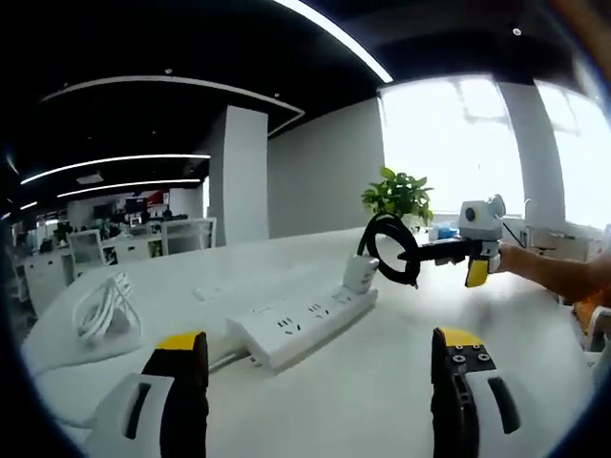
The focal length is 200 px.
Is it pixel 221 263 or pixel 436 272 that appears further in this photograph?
pixel 221 263

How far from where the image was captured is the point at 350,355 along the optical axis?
0.596 ft

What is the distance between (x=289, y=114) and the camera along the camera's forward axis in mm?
2843

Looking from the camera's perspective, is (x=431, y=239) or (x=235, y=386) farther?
(x=431, y=239)

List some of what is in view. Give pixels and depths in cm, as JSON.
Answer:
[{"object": "white desk", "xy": [382, 401], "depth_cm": 11.7}, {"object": "white charger", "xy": [360, 274], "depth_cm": 26.9}]

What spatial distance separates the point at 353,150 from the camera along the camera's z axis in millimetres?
2523

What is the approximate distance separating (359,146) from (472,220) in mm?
2546

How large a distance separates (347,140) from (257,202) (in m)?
1.536

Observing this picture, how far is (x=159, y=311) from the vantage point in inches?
9.38

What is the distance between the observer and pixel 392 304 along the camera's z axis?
0.284 m

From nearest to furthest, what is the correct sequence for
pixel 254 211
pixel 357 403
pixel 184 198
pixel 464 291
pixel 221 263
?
pixel 357 403 < pixel 464 291 < pixel 221 263 < pixel 254 211 < pixel 184 198

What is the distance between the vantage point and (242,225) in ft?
8.391

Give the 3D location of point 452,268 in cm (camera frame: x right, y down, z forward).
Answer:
(35.1, 7.4, 42.3)

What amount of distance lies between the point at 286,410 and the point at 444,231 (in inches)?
39.63

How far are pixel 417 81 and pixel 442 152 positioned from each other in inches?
39.54

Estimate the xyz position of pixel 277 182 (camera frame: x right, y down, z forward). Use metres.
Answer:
(-0.679, -1.030, 3.520)

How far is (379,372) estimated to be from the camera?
0.497 feet

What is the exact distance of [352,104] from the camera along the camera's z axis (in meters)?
2.396
